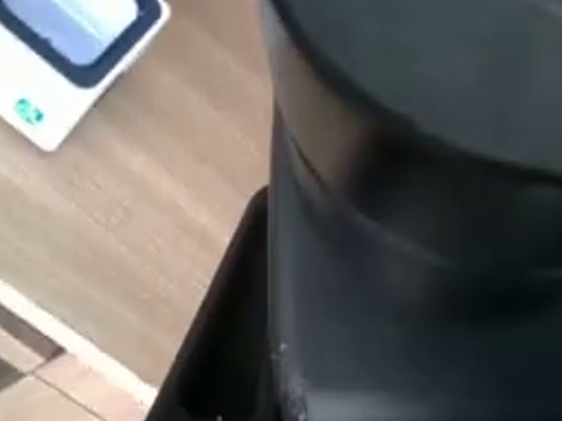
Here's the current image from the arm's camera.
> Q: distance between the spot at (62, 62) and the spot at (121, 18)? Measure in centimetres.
approx. 5.9 centimetres
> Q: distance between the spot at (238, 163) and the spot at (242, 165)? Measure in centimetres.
approx. 0.4 centimetres
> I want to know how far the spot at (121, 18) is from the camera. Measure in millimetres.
approx. 498 millimetres
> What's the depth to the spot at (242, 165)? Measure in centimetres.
approx. 55.6 centimetres
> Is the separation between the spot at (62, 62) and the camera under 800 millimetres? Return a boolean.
true
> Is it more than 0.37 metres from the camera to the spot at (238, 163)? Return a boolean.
true
